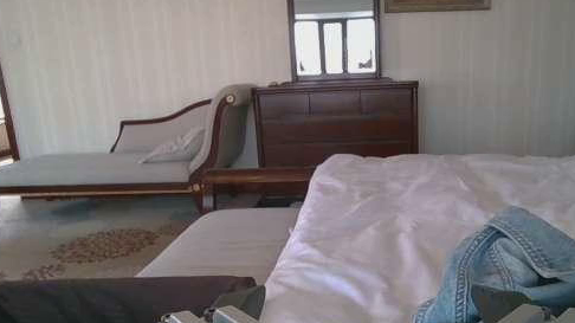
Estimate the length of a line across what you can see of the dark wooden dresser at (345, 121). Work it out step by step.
Real span: about 115.8 cm
Opposite edges: (256, 126), (416, 118)
Span in the image = sqrt((416 - 256)^2 + (126 - 118)^2) = 160 px
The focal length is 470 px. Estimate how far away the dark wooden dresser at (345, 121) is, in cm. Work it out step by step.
Depth = focal length * real span / span in the image = 470 * 115.8 / 160 = 340.2 cm
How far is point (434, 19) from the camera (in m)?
3.675
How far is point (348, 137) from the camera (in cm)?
337.5
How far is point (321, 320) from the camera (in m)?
0.620
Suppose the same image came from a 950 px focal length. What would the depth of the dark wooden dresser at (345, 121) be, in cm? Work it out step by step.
Depth = focal length * real span / span in the image = 950 * 115.8 / 160 = 687.6 cm
